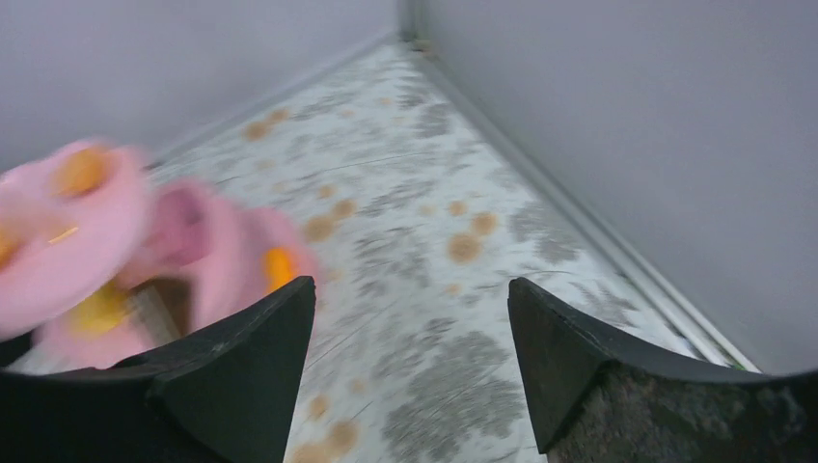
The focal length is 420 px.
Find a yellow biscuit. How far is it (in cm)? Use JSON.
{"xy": [80, 174], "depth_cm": 31.0}
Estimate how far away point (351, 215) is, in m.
0.52
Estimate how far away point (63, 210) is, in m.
0.30
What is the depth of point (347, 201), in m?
0.53
